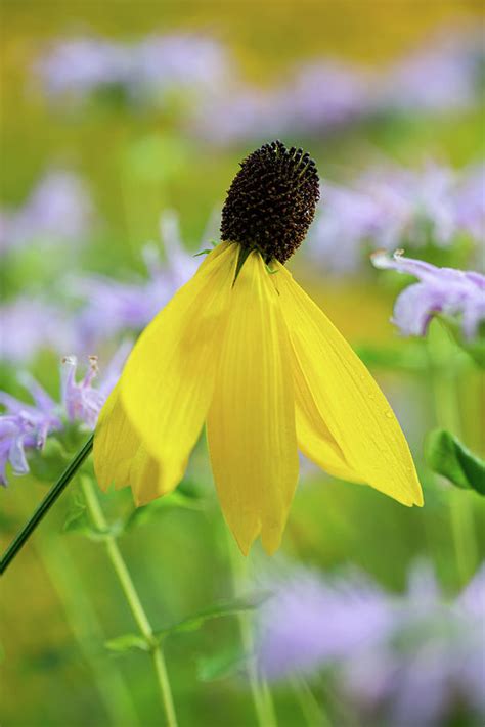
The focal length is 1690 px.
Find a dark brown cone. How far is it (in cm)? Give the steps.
Position in the image: (271, 201)
Edges: (254, 247), (292, 147)
Size in pixels = √((292 - 254)² + (247 - 147)²) = 107 px
Physical size ≈ 1.6 cm
Distance = focal length · physical size / size in pixels = 1690 · 1.6 / 107 = 25.3 cm
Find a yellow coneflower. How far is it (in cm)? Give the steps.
Position in the image: (251, 374)
Edges: (245, 552), (266, 144)
Size in pixels = √((266 - 245)² + (552 - 144)²) = 409 px
Physical size ≈ 5.7 cm
Distance = focal length · physical size / size in pixels = 1690 · 5.7 / 409 = 23.6 cm
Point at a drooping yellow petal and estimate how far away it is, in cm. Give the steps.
Position in the image: (254, 413)
Edges: (248, 550), (254, 252)
Size in pixels = √((254 - 248)² + (550 - 252)²) = 298 px
Physical size ≈ 4.1 cm
Distance = focal length · physical size / size in pixels = 1690 · 4.1 / 298 = 23.3 cm
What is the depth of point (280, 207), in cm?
24.8
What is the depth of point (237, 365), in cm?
23.6
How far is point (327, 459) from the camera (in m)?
0.242
